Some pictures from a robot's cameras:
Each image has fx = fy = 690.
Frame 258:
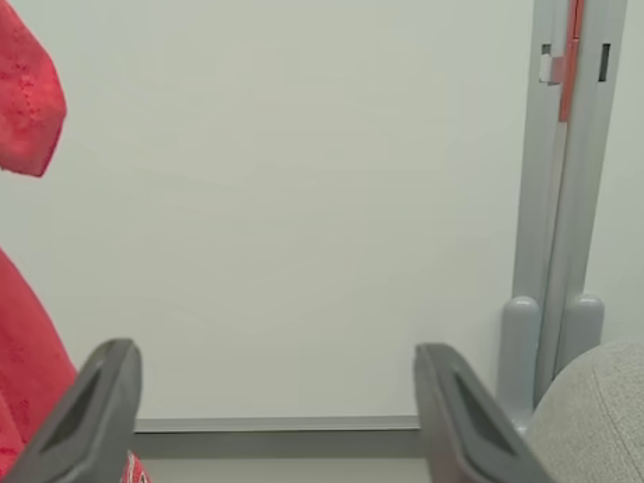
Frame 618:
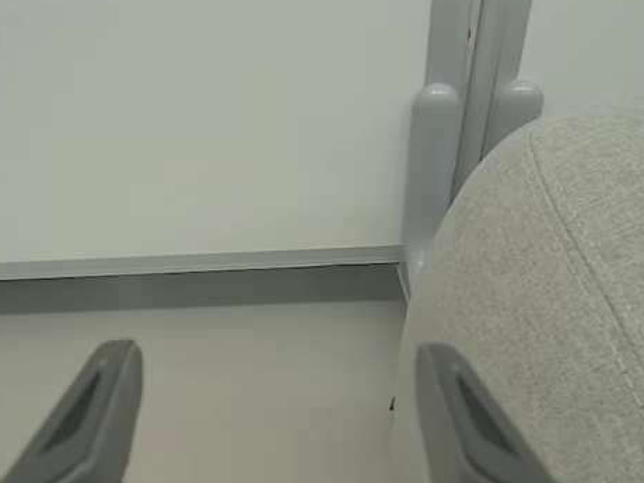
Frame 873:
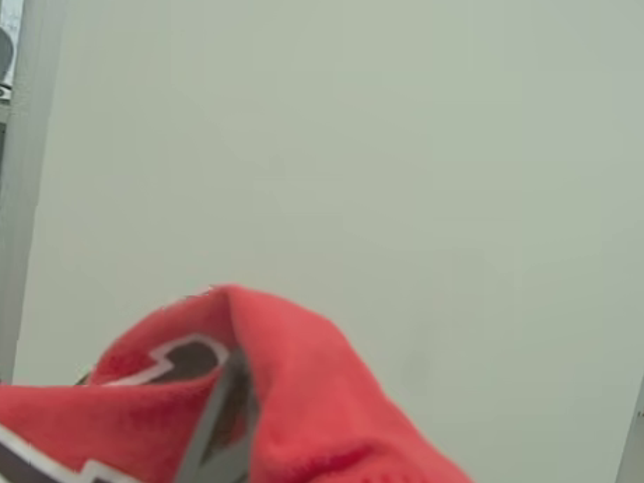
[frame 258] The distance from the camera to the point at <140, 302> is 31.2 inches.
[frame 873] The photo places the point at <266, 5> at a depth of 28.6 inches.
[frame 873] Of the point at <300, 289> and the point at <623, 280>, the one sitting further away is the point at <623, 280>.
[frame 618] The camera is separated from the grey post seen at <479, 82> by 23.5 inches.
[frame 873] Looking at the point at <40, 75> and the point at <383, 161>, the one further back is the point at <383, 161>.
